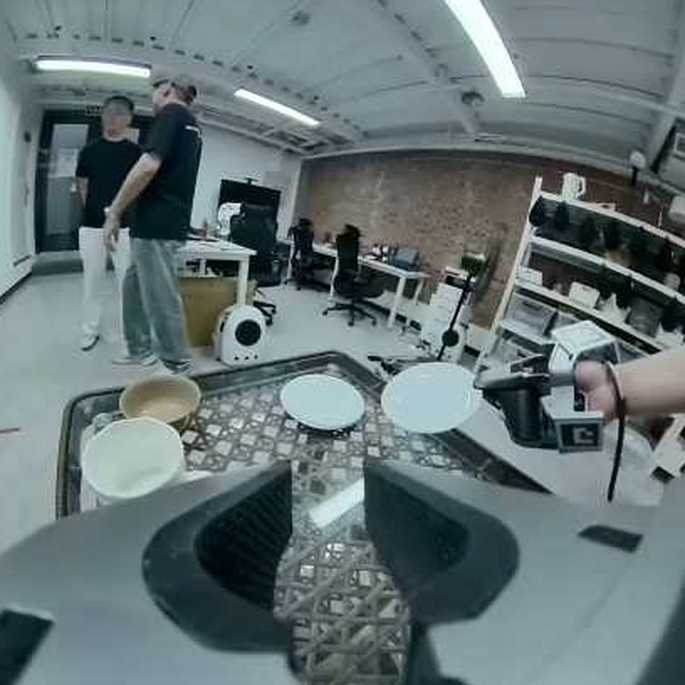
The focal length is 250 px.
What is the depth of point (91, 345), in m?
1.496
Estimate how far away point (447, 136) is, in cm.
263.2
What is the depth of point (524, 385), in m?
0.280
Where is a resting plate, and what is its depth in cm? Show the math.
Pixel: (323, 400)
Edge pixels: (281, 403), (365, 403)
Apparent size = 365 - 281 = 84 px
Physical size ≈ 16.1 cm
Depth = focal length * physical size / apparent size = 250 * 16.1 / 84 = 47.9 cm
